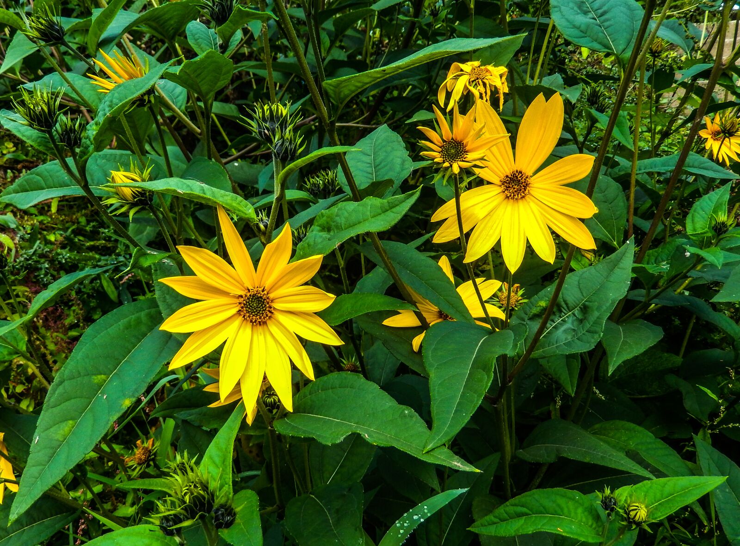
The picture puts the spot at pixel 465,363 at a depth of 27.5 centimeters.
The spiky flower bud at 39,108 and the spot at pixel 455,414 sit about 20.0 centimeters from each other.
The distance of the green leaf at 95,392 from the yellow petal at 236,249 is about 8.0 centimeters.
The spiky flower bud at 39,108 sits 27.1 centimeters from the camera.
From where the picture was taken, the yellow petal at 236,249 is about 28.3 centimeters away.
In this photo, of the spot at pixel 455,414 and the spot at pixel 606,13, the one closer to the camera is the spot at pixel 455,414.
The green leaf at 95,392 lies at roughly 27.7 centimeters from the camera.
